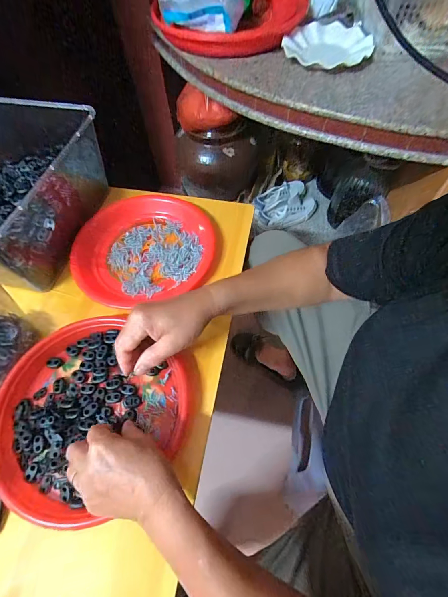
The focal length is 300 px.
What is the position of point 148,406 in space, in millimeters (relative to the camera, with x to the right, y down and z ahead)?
(-99, 141, 392)

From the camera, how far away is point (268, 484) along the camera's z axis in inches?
29.96

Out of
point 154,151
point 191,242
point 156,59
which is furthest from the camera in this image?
point 154,151

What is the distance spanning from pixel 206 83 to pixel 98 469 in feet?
2.571

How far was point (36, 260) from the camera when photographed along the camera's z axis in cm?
45.7

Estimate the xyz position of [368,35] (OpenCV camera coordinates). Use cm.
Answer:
(32.2, -58.9, 67.0)

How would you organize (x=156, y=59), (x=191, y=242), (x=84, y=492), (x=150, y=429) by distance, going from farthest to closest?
(x=156, y=59) → (x=191, y=242) → (x=150, y=429) → (x=84, y=492)

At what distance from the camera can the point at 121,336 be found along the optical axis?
1.035 ft

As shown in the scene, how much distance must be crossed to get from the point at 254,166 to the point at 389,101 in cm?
53.8

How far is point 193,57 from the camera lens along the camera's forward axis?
0.675 metres

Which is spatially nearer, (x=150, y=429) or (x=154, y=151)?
(x=150, y=429)

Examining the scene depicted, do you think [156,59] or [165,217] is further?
[156,59]

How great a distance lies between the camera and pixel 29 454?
361 mm

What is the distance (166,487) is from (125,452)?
0.051 m

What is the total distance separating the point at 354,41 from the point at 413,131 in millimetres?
315

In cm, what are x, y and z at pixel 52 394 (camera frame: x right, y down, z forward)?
(-22.9, 12.8, 40.0)

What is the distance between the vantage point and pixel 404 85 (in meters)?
0.585

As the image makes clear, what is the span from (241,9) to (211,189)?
0.495m

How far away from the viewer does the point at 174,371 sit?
412 millimetres

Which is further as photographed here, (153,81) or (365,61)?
(153,81)

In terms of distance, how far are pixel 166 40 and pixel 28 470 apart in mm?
889

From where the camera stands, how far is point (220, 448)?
0.810m

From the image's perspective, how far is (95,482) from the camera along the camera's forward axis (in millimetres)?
284
